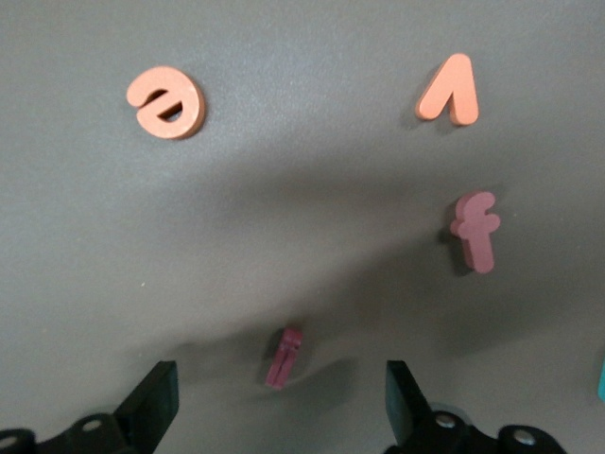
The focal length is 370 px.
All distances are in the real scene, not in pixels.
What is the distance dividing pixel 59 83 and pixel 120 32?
0.031 meters

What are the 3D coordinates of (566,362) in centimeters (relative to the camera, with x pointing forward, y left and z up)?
(16.6, -12.0, -6.0)

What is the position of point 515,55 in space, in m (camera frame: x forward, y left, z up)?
(0.139, -0.080, 0.067)

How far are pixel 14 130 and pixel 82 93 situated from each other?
32 mm

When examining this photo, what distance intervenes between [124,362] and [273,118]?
0.126 metres

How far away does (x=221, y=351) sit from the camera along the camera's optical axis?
163 millimetres

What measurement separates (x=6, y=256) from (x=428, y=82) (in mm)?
187

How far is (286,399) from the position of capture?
6.62 inches

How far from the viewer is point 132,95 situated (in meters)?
0.133

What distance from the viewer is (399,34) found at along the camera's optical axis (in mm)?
137

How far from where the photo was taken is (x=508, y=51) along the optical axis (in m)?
0.139

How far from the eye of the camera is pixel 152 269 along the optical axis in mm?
154

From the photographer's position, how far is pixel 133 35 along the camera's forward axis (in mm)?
136

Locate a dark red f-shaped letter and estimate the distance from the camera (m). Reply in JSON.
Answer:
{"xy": [475, 231], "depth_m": 0.146}

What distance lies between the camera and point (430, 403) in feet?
0.557
